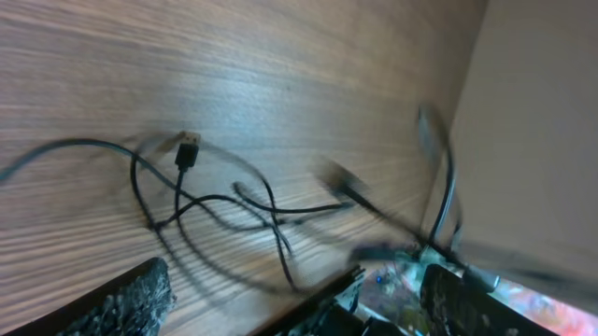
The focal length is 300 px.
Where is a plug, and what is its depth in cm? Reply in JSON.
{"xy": [185, 159], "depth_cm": 25.7}
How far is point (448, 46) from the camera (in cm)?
64.5
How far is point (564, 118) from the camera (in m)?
0.687
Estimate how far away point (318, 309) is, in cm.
48.5
